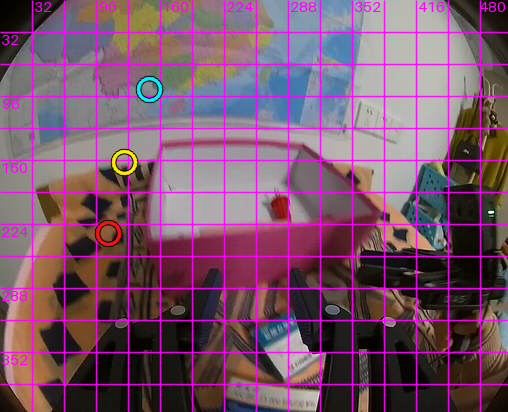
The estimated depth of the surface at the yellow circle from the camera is 0.331 m.
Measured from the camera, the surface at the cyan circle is 0.263 m away.
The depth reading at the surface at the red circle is 0.265 m.
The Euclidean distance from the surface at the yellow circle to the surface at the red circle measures 0.162 m.
